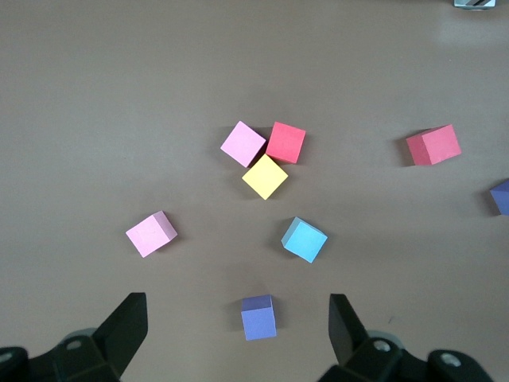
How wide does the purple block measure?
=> About 6.4 cm.
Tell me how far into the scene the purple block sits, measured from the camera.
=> About 59.2 cm.
